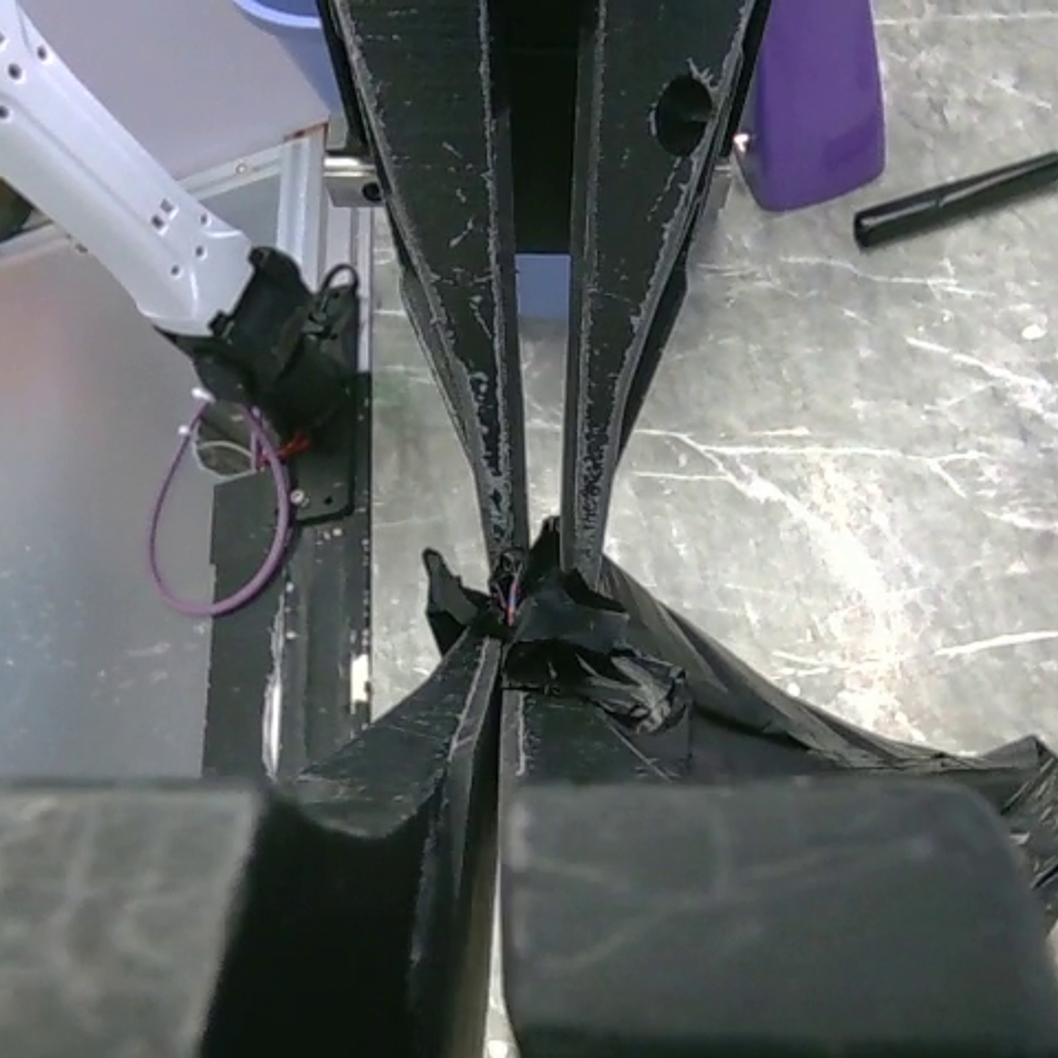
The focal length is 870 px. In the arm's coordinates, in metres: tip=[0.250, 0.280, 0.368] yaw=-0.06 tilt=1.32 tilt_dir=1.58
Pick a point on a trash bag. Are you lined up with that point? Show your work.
Trash bag: at (552, 622)
Going straight down, the gripper lands at: (722, 833)
Error right in the image: about 0.011 m, after correcting for the viewing angle (in raw pixels, the point is left of the landing spot)
Error up in the image: about -0.002 m
Image right, in the arm's axes = (cos(yaw), sin(yaw)) = (cos(-0.06), sin(-0.06)) = (0.998, -0.060)
Image up, in the arm's axes = (-sin(yaw), cos(yaw)) = (0.060, 0.998)
Move = error right * image right + error up * image up = 0.011 * (0.998, -0.060) + (-0.002) * (0.060, 0.998) = (0.011, -0.003) m
Goal = tip + move = (0.250, 0.280) + (0.011, -0.003) = (0.261, 0.277) m
Length of the move = sqrt(0.011^2 + (-0.003)^2) = 0.011 m
Lined up (within 0.02 m)? 0.011 < 0.02, so yes
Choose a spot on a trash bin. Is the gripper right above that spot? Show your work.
Trash bin: at (307, 45)
Going straight down, the gripper lands at: (722, 833)
Error right in the image: about -0.133 m
Error up in the image: about 0.322 m
Image right, in the arm's axes = (cos(yaw), sin(yaw)) = (cos(-0.06), sin(-0.06)) = (0.998, -0.060)
Image up, in the arm's axes = (-sin(yaw), cos(yaw)) = (0.060, 0.998)
Move = error right * image right + error up * image up = -0.133 * (0.998, -0.060) + 0.322 * (0.060, 0.998) = (-0.113, 0.329) m
Goal = tip + move = (0.250, 0.280) + (-0.113, 0.329) = (0.137, 0.609) m
Length of the move = sqrt((-0.113)^2 + 0.329^2) = 0.348 m
Lined up (within 0.02 m)? 0.348 >= 0.02, so no
